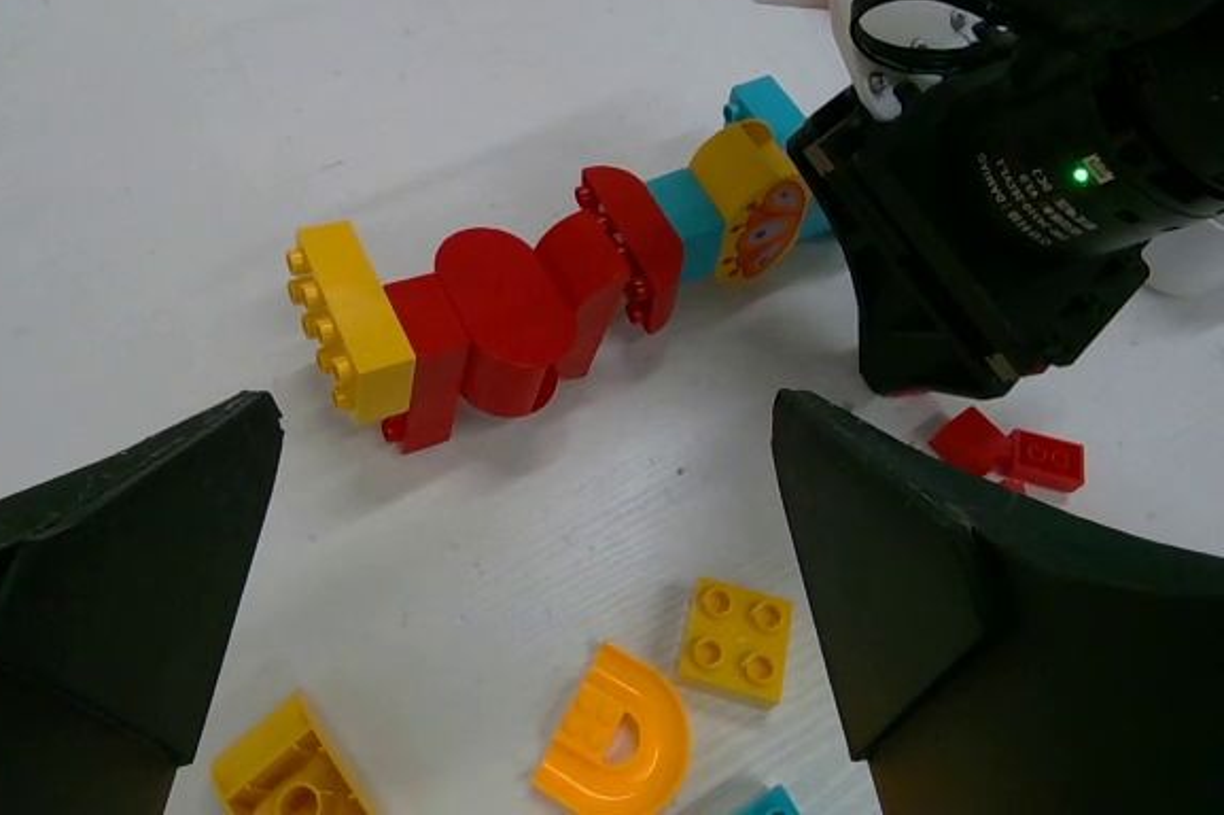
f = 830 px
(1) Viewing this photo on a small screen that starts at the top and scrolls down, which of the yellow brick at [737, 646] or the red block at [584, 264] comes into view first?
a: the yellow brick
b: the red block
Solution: b
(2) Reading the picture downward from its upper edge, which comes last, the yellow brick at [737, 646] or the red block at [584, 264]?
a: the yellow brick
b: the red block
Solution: a
